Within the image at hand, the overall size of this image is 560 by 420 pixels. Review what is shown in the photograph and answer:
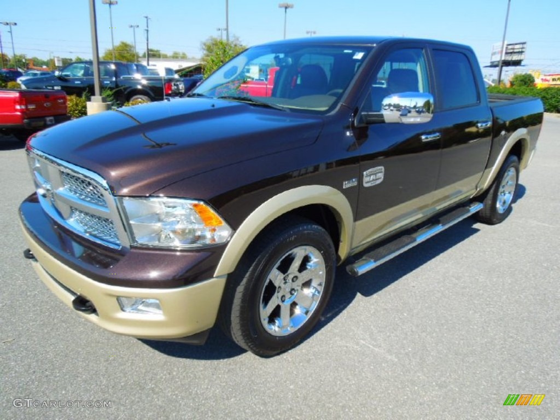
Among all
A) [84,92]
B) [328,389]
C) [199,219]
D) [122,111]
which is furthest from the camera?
[84,92]

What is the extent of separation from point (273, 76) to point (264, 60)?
12.3 inches

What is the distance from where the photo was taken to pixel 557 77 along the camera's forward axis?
2405 inches

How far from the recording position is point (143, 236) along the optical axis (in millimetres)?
1961

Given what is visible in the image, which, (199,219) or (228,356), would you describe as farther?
(228,356)

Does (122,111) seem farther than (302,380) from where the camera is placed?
Yes

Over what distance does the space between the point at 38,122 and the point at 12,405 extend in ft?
25.5

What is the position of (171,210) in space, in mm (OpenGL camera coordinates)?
(-497, -4, -1937)

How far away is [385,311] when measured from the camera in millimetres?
3102

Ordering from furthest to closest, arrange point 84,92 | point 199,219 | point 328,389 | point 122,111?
point 84,92 > point 122,111 > point 328,389 > point 199,219

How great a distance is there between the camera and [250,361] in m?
2.54

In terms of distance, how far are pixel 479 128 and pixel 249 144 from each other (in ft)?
8.89

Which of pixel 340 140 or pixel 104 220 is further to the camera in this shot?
pixel 340 140

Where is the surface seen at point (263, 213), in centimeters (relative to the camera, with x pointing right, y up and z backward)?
(-8, -2, -214)

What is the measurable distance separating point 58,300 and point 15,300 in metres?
0.30

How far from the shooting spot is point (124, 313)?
2.04 m

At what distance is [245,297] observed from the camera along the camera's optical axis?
2203 mm

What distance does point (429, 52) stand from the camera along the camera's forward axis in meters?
3.50

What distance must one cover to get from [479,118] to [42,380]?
4.00 metres

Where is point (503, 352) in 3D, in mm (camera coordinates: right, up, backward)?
(1426, -907, -2682)

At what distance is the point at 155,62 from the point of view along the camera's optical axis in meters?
73.1

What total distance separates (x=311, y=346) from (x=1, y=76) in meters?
23.4

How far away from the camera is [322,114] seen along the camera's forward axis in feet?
8.75
